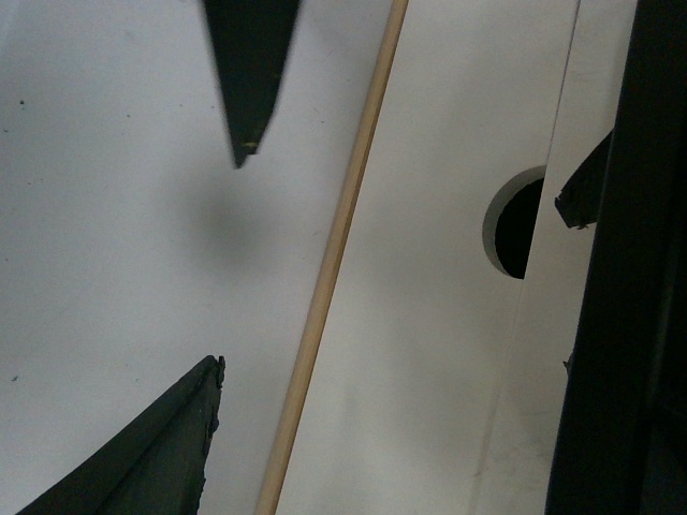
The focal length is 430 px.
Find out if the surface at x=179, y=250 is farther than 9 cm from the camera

Yes.

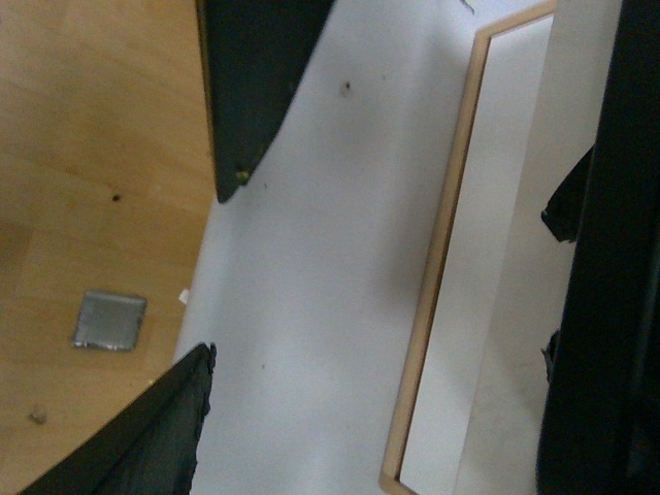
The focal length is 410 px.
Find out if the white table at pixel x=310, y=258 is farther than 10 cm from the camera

Yes.

